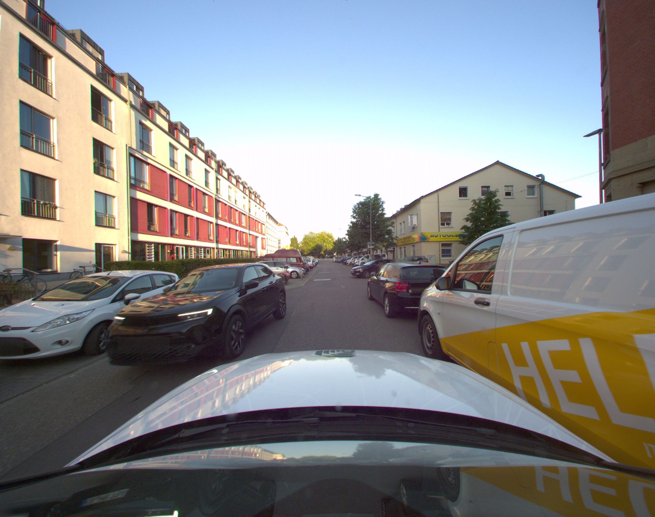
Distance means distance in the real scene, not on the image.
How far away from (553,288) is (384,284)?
13.7 feet

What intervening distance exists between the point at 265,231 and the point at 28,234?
49.7m

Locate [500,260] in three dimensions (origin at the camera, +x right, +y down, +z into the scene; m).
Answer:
(1.57, 0.03, 2.28)

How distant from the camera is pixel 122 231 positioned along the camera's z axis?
18.7m

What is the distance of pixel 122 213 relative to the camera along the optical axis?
738 inches

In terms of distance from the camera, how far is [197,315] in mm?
3649

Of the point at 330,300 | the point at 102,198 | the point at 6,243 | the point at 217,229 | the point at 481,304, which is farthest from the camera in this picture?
the point at 217,229

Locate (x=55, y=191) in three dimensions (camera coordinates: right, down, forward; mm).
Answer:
(-16040, -3775, 14238)

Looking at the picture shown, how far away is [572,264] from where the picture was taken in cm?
160

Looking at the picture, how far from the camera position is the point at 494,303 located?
87.6 inches

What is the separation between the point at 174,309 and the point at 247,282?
1415mm

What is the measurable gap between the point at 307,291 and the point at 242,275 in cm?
600

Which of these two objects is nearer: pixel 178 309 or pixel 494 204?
pixel 178 309

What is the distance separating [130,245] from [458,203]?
31.8 meters

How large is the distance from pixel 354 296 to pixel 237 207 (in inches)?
1535

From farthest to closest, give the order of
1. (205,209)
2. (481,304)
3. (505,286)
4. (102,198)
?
(205,209) > (102,198) > (481,304) > (505,286)

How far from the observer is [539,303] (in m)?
1.76

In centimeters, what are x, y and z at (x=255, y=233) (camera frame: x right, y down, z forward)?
(-1674, -513, 5376)

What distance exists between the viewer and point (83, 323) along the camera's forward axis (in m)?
4.26

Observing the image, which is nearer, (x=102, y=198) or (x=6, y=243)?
(x=6, y=243)

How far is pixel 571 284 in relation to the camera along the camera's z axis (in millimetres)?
1587

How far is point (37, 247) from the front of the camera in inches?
524

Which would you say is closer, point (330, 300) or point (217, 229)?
point (330, 300)
